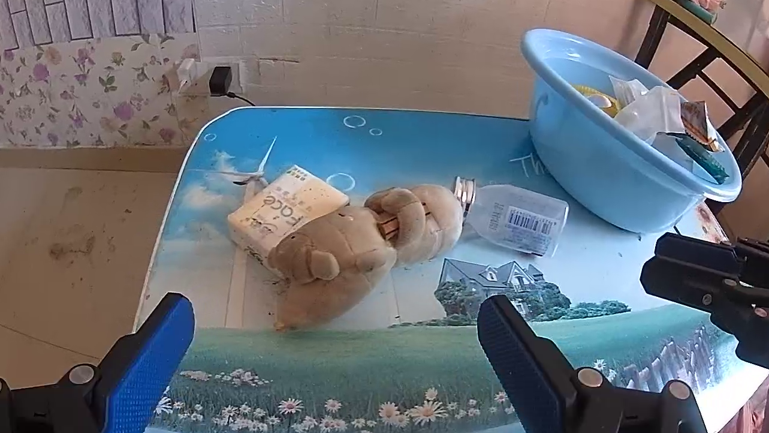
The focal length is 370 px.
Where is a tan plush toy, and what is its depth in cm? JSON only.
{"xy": [337, 257], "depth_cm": 16.5}
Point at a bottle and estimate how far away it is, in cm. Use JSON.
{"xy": [519, 219], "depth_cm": 21.3}
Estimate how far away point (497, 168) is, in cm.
29.2
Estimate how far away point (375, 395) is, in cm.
16.1
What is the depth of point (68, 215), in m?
0.890
